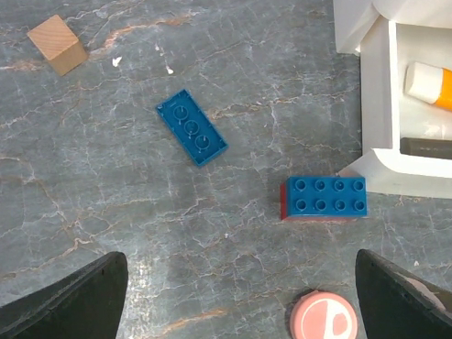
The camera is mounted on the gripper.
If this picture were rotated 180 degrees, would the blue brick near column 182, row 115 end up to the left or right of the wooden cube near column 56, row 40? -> left
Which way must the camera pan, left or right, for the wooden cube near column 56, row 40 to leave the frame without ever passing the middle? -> right
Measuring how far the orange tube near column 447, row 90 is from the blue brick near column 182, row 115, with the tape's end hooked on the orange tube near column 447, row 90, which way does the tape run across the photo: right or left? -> left
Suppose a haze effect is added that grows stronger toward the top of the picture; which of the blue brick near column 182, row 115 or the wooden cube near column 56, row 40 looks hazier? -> the wooden cube
